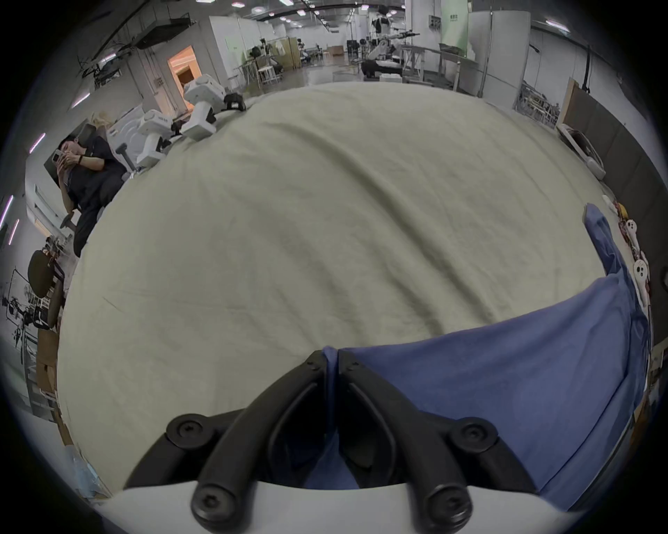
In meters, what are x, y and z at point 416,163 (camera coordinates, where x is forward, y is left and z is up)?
(0.199, -0.097, 0.123)

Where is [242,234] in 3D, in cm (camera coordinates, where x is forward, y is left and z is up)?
(17.0, 8.5, 3.2)

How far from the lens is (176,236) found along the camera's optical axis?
187 mm

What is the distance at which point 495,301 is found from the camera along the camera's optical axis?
11.5 centimetres

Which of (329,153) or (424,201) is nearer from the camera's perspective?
(424,201)

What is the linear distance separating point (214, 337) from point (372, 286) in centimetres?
12.2

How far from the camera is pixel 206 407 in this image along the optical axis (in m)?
0.100

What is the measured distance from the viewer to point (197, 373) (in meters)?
0.113

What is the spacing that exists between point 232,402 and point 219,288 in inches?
3.52

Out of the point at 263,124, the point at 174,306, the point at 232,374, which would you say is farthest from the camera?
the point at 263,124

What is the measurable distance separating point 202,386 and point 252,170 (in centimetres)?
24.3

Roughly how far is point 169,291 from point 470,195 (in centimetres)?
32.3

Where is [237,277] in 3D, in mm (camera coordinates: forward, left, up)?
(148, 78, -8)

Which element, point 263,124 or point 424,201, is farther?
point 263,124

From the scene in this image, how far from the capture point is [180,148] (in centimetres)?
37.9

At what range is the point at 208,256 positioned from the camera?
0.535 ft

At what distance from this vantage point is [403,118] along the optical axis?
273mm

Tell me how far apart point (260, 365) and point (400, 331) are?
0.306 feet

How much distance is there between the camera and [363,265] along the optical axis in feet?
0.462

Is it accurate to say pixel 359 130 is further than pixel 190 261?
Yes

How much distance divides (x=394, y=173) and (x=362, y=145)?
0.248ft

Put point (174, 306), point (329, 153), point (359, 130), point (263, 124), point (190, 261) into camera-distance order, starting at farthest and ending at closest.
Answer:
point (263, 124) → point (359, 130) → point (329, 153) → point (190, 261) → point (174, 306)

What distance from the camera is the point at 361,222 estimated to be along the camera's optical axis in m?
0.160
